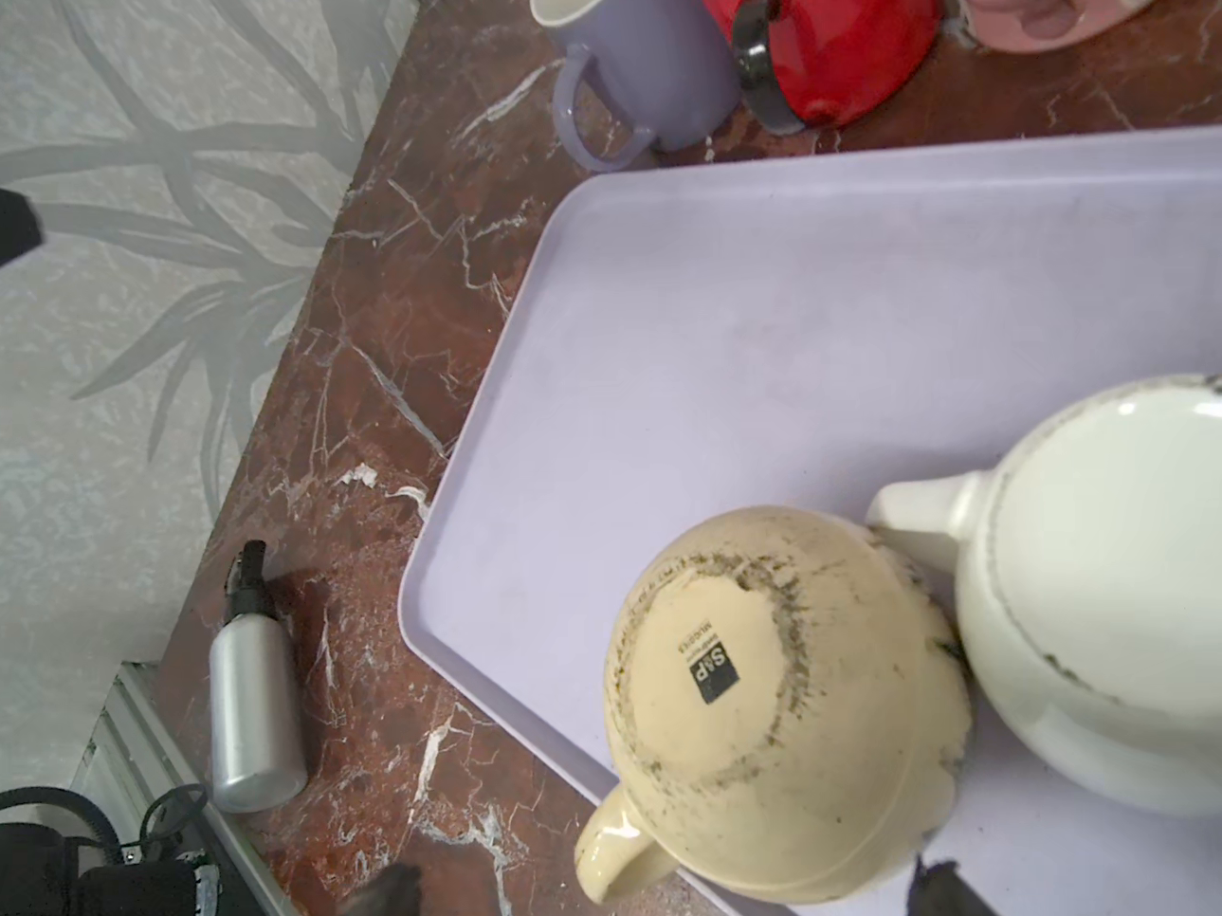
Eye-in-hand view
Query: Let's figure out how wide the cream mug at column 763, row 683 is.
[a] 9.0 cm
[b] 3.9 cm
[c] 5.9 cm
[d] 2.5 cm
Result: a
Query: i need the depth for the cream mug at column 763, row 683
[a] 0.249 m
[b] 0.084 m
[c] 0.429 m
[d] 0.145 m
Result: d
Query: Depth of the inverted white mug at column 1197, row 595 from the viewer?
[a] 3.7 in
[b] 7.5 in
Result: a
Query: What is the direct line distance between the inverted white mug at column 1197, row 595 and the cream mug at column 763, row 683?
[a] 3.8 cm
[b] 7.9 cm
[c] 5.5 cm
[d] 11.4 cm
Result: b
